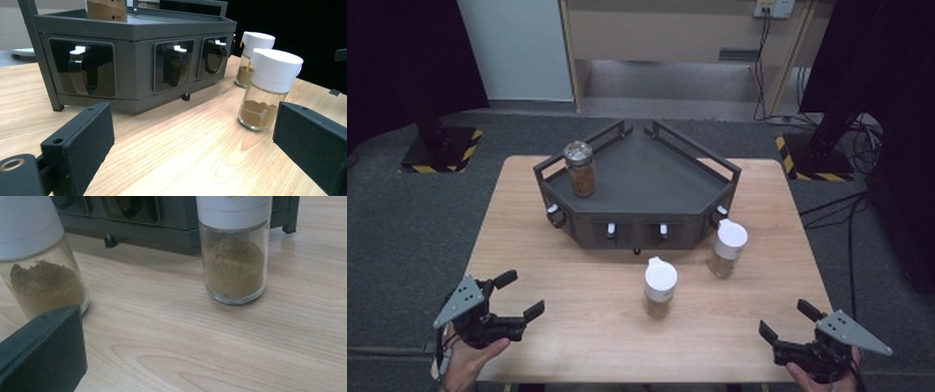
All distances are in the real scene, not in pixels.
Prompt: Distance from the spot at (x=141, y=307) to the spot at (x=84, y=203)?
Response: The distance is about 17.3 centimetres.

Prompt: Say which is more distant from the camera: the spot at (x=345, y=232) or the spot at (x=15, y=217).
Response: The spot at (x=345, y=232), it's more distant.

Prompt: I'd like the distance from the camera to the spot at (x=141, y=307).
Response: Close to 28.5 centimetres.

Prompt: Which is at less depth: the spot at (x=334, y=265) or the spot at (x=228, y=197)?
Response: The spot at (x=228, y=197).

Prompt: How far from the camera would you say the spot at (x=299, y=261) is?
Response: I'd estimate 30.9 centimetres.

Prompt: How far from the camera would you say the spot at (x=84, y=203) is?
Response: 37.4 centimetres or so.

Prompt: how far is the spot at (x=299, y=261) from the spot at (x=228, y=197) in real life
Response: Roughly 14.6 centimetres in a straight line.

